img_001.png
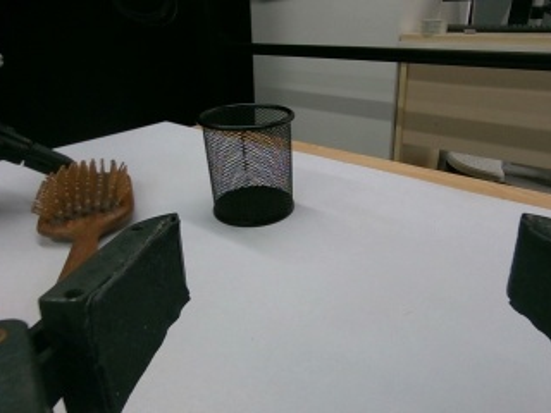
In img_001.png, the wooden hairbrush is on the left.
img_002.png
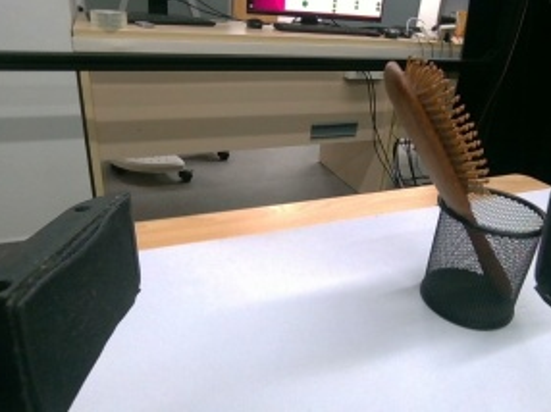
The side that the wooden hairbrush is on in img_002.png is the right.
